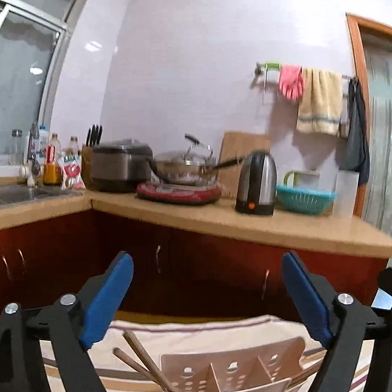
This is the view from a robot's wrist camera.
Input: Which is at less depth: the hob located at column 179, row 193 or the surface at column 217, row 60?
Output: The hob located at column 179, row 193 sits closer.
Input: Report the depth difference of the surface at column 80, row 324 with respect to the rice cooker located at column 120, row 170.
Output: That's about -85.9 centimetres.
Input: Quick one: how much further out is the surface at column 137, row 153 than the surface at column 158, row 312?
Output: Estimated 21.7 centimetres.
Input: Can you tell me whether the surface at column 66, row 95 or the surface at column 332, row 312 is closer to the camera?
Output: The surface at column 332, row 312 is closest.
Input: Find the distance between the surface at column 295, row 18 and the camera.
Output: 93.9 centimetres, roughly.
